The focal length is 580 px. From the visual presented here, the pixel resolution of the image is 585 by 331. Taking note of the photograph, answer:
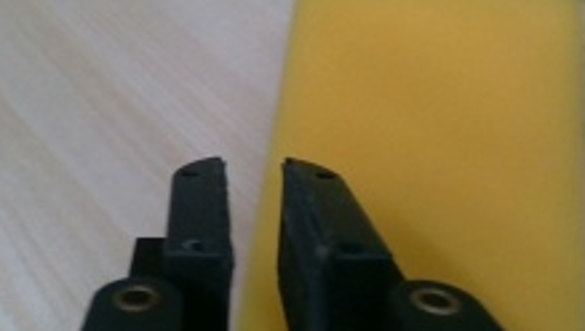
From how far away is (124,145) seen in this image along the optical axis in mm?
172

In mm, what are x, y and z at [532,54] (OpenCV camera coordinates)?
(58, -27, 154)

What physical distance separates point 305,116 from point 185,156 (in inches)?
1.74

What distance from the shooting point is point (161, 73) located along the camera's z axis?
18.1 centimetres

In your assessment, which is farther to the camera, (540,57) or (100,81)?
(100,81)

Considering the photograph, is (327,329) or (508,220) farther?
(508,220)

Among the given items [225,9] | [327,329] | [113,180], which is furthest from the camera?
[225,9]

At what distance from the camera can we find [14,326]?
0.153 m

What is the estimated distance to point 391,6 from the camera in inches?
6.16

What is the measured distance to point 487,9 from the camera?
0.520 feet

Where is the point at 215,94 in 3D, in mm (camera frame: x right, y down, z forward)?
(-24, -22, 177)

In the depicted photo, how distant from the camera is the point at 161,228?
16.2 centimetres

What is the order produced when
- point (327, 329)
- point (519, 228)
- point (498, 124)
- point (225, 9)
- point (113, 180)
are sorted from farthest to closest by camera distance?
point (225, 9) → point (113, 180) → point (498, 124) → point (519, 228) → point (327, 329)

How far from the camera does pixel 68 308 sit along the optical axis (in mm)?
154

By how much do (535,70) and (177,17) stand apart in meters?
0.106

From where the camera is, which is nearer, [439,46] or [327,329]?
[327,329]

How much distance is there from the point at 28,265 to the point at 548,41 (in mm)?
151

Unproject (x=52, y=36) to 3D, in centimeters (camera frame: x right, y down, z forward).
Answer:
(-8.2, -4.4, 18.8)

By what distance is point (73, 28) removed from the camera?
0.189 m

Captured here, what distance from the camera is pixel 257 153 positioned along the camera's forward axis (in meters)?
0.170

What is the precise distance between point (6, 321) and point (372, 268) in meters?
0.124

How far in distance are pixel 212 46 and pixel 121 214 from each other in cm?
6.1

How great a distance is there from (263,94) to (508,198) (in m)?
0.079
